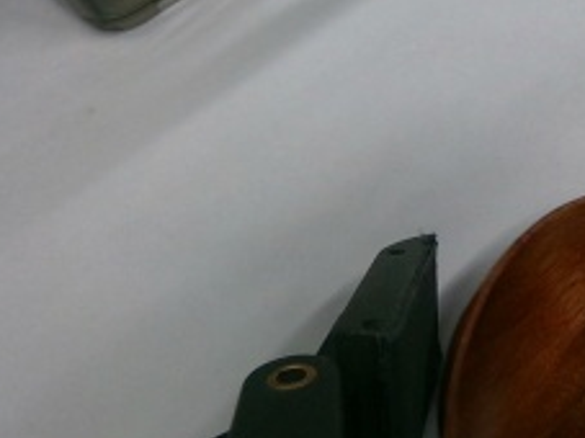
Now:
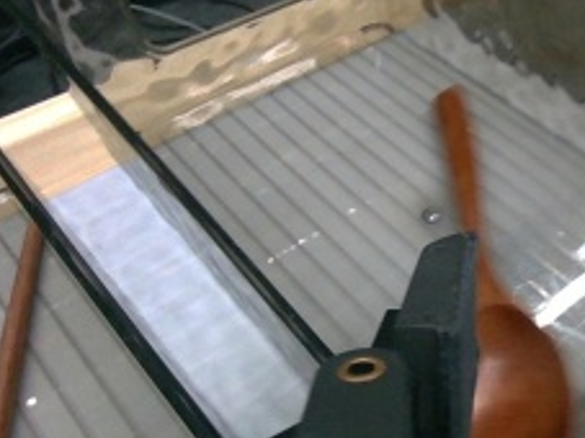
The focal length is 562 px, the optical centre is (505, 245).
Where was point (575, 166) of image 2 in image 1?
out of view
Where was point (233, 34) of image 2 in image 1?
out of view
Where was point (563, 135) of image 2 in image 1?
out of view
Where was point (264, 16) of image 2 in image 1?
out of view
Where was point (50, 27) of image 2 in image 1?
out of view
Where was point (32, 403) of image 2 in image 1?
out of view
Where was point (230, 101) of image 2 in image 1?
out of view
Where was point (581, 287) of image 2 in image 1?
out of view
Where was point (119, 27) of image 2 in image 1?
out of view
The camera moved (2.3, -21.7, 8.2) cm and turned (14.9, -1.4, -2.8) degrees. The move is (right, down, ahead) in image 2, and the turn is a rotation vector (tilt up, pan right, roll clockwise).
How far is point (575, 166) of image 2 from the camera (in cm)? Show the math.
Same point in image 1: out of view, so can't triangulate
Depth by eye ≈ 25.2 cm
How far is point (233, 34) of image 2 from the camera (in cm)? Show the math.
Same point in image 1: out of view, so can't triangulate
Depth by eye ≈ 25.5 cm
